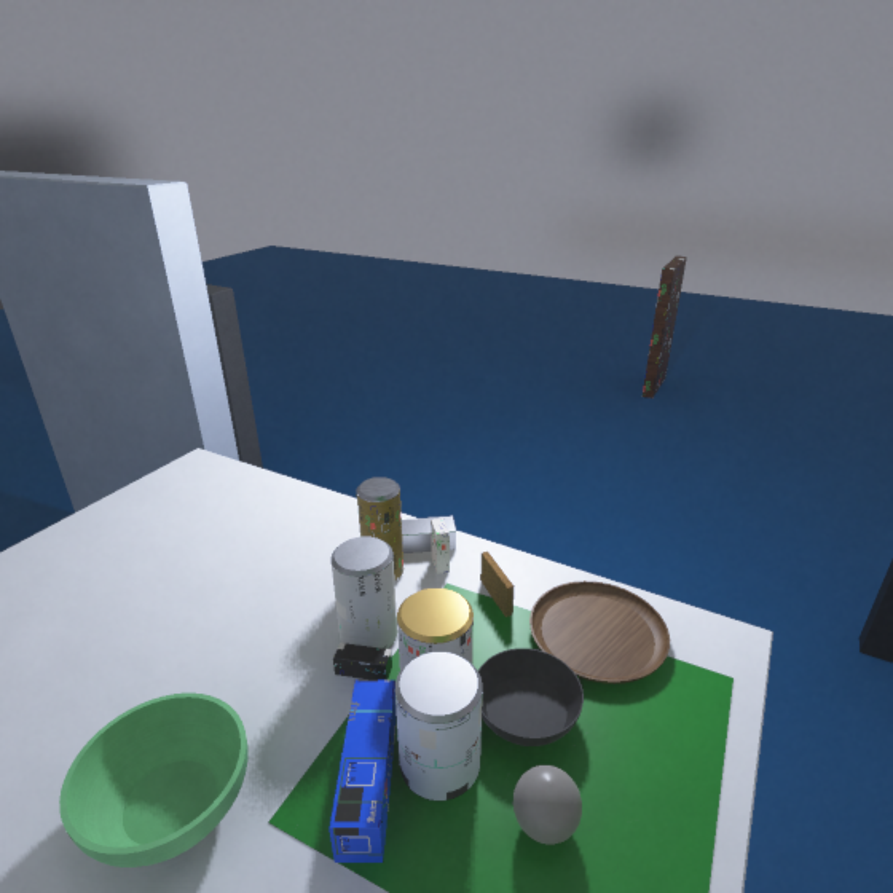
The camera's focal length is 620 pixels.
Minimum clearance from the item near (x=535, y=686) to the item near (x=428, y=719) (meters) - 0.012 m
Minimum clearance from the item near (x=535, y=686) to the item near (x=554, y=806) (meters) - 0.029 m
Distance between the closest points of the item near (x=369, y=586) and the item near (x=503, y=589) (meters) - 0.127 m
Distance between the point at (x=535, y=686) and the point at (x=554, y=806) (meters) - 0.162 m
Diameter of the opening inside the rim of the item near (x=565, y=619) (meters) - 0.152 m
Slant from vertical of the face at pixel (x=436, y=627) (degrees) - 89°
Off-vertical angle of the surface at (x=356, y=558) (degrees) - 90°
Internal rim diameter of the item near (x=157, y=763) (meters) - 0.133 m
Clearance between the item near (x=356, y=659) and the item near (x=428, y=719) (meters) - 0.073 m
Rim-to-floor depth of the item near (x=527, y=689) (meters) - 0.028 m
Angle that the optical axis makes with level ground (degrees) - 28°
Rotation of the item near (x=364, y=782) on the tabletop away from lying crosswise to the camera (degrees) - 89°
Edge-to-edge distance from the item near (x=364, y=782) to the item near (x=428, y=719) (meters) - 0.007 m
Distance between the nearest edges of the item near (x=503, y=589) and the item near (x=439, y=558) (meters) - 0.044 m
